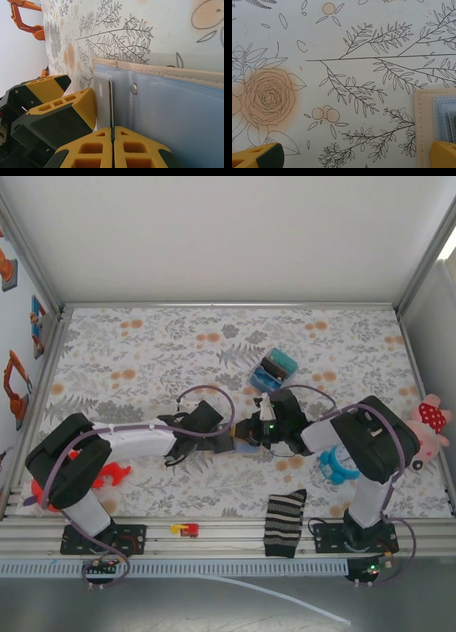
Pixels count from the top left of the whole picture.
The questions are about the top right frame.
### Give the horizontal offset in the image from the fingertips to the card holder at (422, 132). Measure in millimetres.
right 44 millimetres

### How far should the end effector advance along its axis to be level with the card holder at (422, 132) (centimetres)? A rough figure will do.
1 centimetre

